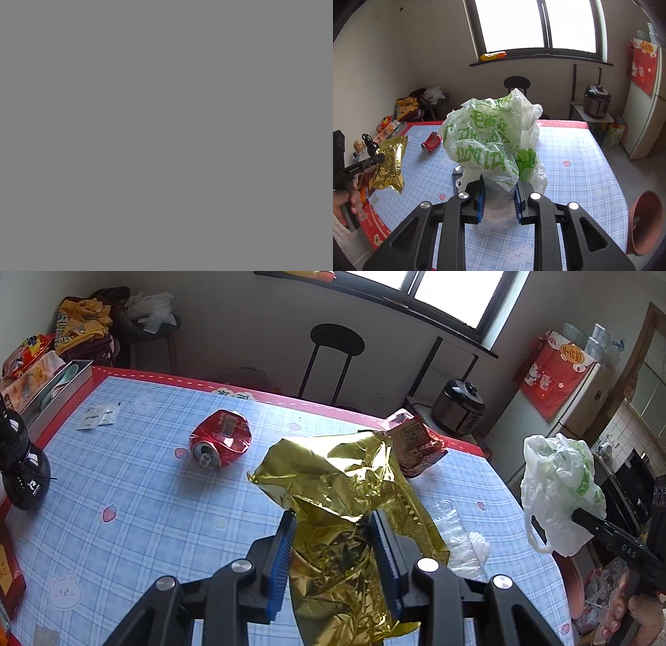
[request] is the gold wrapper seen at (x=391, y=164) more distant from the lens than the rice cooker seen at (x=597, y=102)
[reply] No.
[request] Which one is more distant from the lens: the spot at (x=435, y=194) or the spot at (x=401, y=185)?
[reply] spot at (x=435, y=194)
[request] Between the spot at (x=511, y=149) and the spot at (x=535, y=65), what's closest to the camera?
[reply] spot at (x=511, y=149)
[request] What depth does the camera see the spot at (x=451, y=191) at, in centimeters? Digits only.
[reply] 36
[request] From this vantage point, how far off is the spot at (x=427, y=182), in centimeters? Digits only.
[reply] 40
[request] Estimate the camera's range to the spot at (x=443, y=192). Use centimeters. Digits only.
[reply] 36
